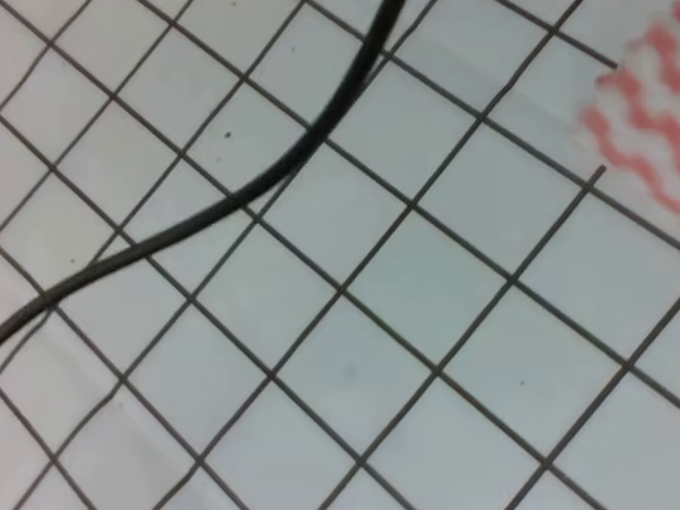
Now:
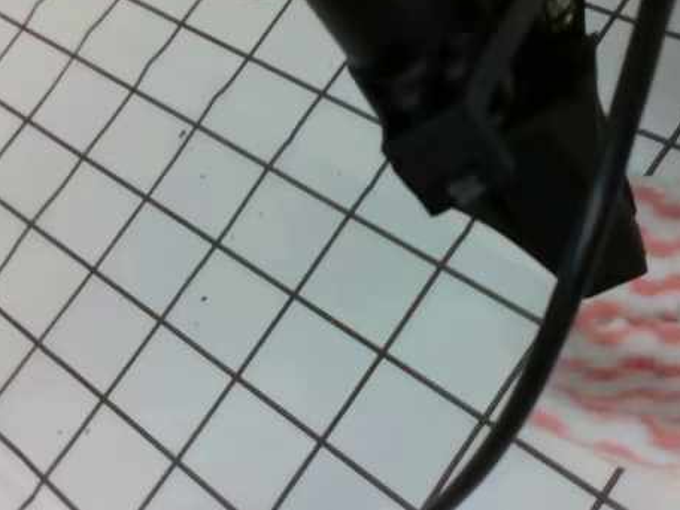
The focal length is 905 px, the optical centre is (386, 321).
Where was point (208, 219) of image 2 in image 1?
[237, 52]
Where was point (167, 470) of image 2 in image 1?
[182, 307]
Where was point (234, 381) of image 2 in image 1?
[255, 222]
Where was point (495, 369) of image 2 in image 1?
[530, 229]
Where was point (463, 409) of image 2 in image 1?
[491, 268]
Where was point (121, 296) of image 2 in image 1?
[142, 126]
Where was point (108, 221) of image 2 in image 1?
[131, 46]
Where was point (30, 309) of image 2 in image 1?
[46, 132]
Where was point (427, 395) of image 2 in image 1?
[455, 252]
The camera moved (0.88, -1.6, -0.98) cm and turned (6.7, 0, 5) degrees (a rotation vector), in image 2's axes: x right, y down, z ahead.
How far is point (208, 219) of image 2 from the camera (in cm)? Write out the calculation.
In image 1: (237, 52)
Lens distortion: small
Corrected for the turn = (237, 52) rotated by (-6.7, 0, -5) degrees = (223, 177)
Parallax in y = 177 - 219 = -42 px
Pixels from centre = 177 - 321 = -144 px
Depth = (focal length * move down - pixels from centre * move ahead) / parallax = (905 * (-1.6) - (-144) * (-0.98)) / (-42) = (-1448 - 141.12) / (-42) = -1589.12 / (-42) = 37.8 cm
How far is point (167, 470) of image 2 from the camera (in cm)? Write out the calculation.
In image 1: (182, 307)
Lens distortion: small
Corrected for the turn = (182, 307) rotated by (-6.7, 0, -5) degrees = (185, 431)
Parallax in y = 431 - 470 = -39 px
Pixels from centre = 431 - 321 = 110 px
Depth = (focal length * move down - pixels from centre * move ahead) / parallax = (905 * (-1.6) - 110 * (-0.98)) / (-39) = (-1448 - (-107.8)) / (-39) = -1340.2 / (-39) = 34.4 cm
